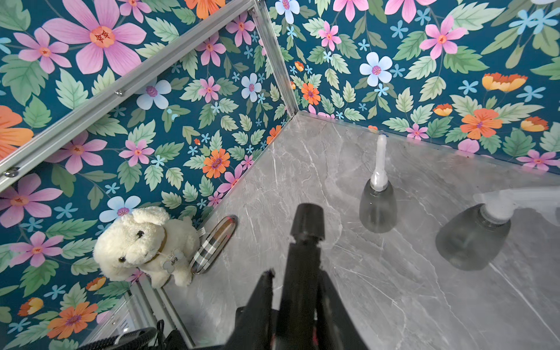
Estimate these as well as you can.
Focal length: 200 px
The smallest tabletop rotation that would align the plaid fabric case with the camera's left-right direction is 53 degrees.
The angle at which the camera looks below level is 48 degrees.
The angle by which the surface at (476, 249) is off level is 83 degrees.
